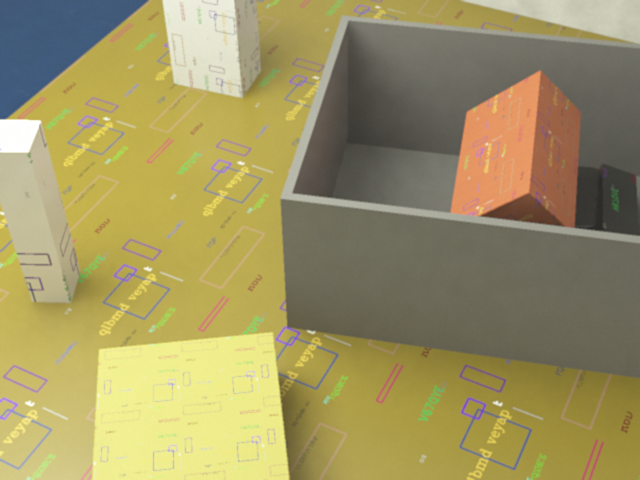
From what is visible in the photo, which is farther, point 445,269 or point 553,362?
point 553,362

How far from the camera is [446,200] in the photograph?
3.558 ft

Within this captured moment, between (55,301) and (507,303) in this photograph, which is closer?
(507,303)

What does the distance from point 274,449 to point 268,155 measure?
1.478ft

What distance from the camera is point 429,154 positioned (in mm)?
1142

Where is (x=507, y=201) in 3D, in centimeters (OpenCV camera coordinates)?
(16.4, -3.4, 85.5)

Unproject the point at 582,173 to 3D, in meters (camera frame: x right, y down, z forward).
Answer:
(0.278, -0.070, 1.032)

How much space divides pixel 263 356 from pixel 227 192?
296 millimetres

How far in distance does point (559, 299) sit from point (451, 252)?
0.349ft

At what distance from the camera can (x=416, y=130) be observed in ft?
3.70

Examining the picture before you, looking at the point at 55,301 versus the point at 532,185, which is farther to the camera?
the point at 55,301

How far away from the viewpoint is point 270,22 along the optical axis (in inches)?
53.44

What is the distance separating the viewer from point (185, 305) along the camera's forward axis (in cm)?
98.1

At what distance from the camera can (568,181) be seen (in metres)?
0.90

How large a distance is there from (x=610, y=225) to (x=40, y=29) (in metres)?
1.89

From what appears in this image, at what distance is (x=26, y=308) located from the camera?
3.216ft

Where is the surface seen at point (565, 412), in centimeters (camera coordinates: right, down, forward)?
(22.2, 15.6, 88.2)

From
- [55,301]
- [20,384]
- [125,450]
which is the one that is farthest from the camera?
[55,301]

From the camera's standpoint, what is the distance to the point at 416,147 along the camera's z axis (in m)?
1.14

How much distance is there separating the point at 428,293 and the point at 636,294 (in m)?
0.18

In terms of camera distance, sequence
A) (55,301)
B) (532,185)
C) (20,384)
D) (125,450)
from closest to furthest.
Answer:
(125,450) < (532,185) < (20,384) < (55,301)

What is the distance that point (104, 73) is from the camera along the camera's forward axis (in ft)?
4.18

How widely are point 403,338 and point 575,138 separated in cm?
25.4
